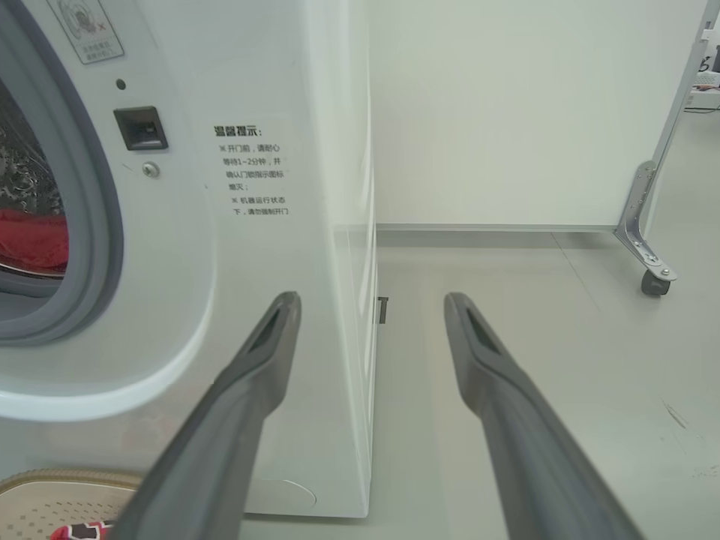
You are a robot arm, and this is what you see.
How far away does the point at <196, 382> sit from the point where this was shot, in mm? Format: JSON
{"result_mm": 291}
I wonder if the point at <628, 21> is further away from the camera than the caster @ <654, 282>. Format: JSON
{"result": false}
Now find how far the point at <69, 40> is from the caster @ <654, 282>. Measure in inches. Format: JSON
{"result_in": 39.4}
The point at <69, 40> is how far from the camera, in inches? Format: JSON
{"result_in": 7.1}
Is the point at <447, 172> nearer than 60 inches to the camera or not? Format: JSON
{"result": true}
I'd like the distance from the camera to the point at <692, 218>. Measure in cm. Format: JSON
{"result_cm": 109.6}
